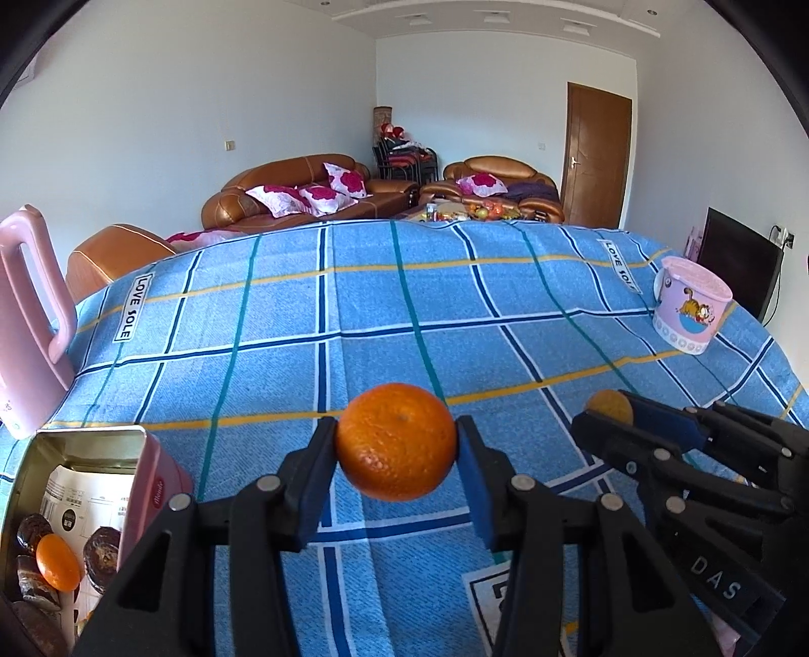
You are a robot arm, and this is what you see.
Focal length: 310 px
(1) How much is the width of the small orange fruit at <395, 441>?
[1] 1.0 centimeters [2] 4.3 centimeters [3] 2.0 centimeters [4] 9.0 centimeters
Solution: [2]
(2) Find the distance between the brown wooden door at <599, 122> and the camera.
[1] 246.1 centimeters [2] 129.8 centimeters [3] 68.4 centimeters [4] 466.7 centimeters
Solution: [1]
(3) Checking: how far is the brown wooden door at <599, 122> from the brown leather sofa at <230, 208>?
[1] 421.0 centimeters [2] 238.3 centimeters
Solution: [1]
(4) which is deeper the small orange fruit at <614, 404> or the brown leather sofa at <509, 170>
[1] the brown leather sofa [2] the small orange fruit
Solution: [1]
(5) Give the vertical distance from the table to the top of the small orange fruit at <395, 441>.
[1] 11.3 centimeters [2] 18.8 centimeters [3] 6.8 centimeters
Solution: [3]
